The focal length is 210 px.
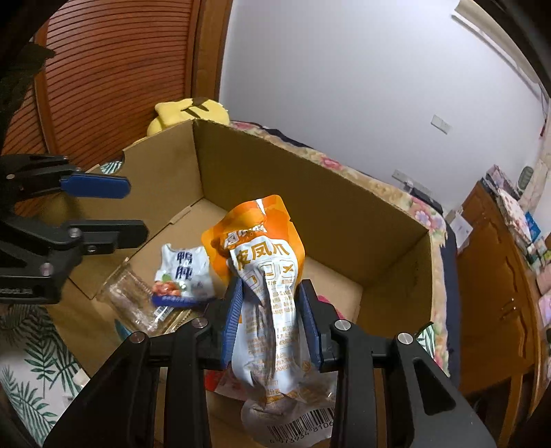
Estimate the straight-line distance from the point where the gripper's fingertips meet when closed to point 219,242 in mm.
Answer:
48

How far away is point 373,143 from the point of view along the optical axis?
1500 millimetres

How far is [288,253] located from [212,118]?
3.016ft

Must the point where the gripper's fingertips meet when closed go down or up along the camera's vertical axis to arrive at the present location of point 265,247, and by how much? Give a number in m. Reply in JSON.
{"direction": "up", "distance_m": 0.025}

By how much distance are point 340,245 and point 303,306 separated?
154 millimetres

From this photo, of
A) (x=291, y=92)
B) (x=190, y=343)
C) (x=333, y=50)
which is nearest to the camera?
(x=190, y=343)

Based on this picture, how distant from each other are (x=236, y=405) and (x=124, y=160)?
0.264 meters

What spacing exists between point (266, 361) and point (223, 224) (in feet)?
0.316

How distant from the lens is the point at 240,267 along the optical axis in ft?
0.398

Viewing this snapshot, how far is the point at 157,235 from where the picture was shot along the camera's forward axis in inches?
9.98

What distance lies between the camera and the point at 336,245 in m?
0.240

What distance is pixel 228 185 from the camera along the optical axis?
0.271 m

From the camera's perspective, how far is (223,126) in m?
0.221

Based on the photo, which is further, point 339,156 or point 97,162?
point 339,156

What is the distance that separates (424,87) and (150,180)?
1788 mm

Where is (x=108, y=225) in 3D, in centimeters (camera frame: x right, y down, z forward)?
(-8.6, -0.2, 9.0)

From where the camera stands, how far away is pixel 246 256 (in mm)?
122

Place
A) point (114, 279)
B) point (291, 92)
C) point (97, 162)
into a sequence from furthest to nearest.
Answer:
point (291, 92)
point (97, 162)
point (114, 279)

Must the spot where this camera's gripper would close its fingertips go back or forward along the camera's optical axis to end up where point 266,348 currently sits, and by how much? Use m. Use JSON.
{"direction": "back", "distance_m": 0.034}

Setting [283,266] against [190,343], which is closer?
[190,343]

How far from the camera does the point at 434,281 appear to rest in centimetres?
12.6

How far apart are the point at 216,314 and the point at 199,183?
0.798ft

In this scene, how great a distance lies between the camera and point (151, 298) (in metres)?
0.178

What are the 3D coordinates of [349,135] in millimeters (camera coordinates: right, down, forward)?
(659, -772, 1566)

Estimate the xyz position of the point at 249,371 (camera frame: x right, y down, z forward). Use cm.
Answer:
(-1.1, 7.4, 9.2)

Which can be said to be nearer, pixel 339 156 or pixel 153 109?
pixel 153 109

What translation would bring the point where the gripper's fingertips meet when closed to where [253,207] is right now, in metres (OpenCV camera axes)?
(-0.013, -0.051, 0.016)
